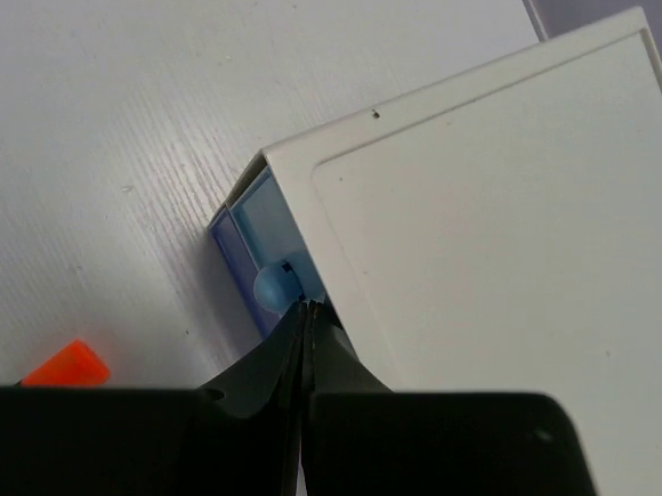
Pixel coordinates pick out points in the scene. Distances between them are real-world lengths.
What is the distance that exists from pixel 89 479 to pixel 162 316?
9.56 inches

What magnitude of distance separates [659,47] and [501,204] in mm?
309

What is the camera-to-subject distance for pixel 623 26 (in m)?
0.176

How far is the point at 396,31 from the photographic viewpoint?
332 mm

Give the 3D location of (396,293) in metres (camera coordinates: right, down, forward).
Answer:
(0.019, 0.014, 0.132)

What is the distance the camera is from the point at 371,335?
127 mm

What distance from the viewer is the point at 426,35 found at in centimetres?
34.1

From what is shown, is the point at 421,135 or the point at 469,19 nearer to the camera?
the point at 421,135

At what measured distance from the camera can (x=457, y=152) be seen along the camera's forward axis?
144 mm

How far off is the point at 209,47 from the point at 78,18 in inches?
2.88

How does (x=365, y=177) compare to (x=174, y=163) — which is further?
(x=174, y=163)

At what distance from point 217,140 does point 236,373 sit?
0.217m

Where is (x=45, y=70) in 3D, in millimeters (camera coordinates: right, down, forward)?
(-158, -99, 247)

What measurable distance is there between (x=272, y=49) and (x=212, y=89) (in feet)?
0.163

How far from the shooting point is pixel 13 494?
0.029 meters

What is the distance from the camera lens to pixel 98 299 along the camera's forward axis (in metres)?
0.246

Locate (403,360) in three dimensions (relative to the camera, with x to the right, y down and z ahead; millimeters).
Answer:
(21, 33, 131)

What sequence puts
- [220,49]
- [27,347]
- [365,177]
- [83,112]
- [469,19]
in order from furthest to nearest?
[469,19], [220,49], [83,112], [27,347], [365,177]

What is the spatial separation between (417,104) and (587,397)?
11.7 cm

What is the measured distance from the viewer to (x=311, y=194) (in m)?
0.125

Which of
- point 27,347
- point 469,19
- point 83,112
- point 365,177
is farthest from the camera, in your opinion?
point 469,19

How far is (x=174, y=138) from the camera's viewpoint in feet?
0.880

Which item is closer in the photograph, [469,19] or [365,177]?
[365,177]
